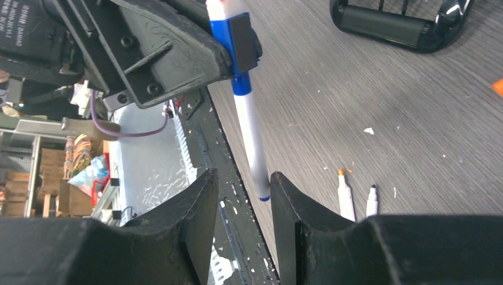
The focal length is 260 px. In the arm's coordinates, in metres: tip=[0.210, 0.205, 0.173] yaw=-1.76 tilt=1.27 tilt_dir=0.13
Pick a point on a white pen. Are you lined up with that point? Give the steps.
White pen: at (344, 190)
Where the gripper would land, going straight down: (360, 192)
Gap right in the picture ~ -0.013 m
Gap up in the picture ~ 0.004 m
Picture right, in the arm's axes = (cos(yaw), sin(yaw)) = (cos(-1.76), sin(-1.76)) = (-0.188, -0.982)
Picture up, in the arm's axes = (-sin(yaw), cos(yaw)) = (0.982, -0.188)
Move = gap right * picture right + gap up * picture up = -0.013 * (-0.188, -0.982) + 0.004 * (0.982, -0.188) = (0.006, 0.012) m
Target = tip + move = (0.210, 0.205) + (0.006, 0.012) = (0.216, 0.217) m
Length of the move = sqrt(0.006**2 + 0.012**2) = 0.013 m
Lined up (within 0.02 m)? 0.013 < 0.02, so yes
